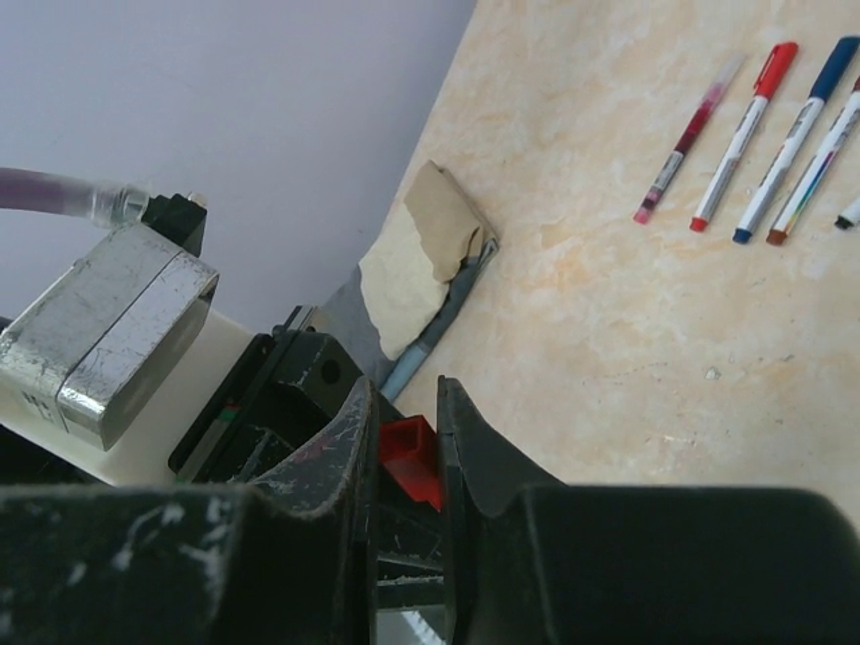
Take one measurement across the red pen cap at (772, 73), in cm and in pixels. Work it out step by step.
Actual span ~ 4.0 cm
Edges: (761, 96), (789, 42)
Span in pixels = sqrt((789 - 761)**2 + (96 - 42)**2) = 61 px
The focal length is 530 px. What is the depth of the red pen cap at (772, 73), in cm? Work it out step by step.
Depth = focal length * actual span / span in pixels = 530 * 4.0 / 61 = 34.8 cm
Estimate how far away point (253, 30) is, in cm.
65.6
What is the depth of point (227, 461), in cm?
13.9
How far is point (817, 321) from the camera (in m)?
0.301
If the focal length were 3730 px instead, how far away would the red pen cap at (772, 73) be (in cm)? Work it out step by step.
Depth = focal length * actual span / span in pixels = 3730 * 4.0 / 61 = 244.6 cm
